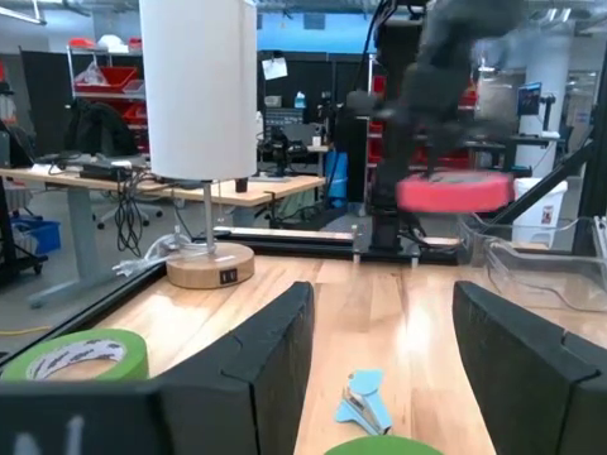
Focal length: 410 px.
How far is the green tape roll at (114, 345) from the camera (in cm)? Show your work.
True span ~ 12.0 cm
Edges: (20, 355), (145, 354)
Apparent span = sqrt((145 - 20)**2 + (355 - 354)**2) = 125 px
Distance = focal length * true span / apparent span = 410 * 12.0 / 125 = 39.4 cm
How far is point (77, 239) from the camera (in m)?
2.82
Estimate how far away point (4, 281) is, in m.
2.80
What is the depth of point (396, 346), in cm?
48.5
